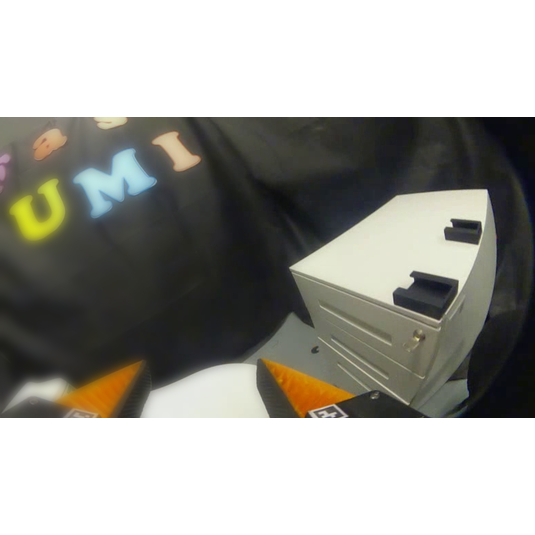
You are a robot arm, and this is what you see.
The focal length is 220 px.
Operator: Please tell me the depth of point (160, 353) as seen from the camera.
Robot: ~88.6 centimeters.
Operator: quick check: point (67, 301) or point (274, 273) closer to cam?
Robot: Point (67, 301).
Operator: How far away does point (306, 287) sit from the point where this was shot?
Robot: ~44.6 centimeters.
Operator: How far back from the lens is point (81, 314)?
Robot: ~70.5 centimeters.
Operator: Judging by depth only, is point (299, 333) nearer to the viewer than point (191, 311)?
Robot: No.
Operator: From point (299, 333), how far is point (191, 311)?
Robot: ~56.8 centimeters.
